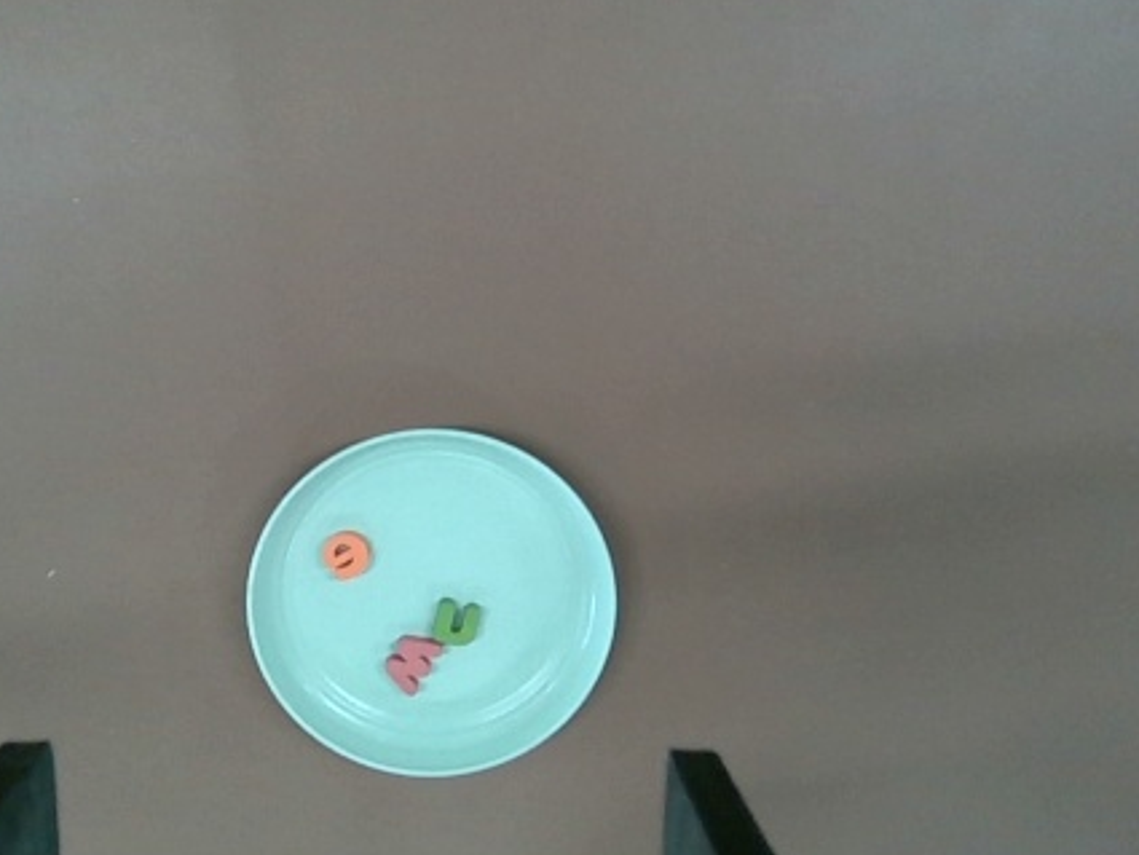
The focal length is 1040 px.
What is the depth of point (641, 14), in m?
0.524
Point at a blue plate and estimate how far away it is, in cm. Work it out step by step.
Location: (464, 518)
Edges: (247, 603), (615, 603)
Span in pixels = 615 - 247 = 368 px
Actual span ≈ 19.7 cm
Depth = focal length · actual span / span in pixels = 1040 · 19.7 / 368 = 55.7 cm
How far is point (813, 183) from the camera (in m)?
0.538
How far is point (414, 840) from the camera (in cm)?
61.0
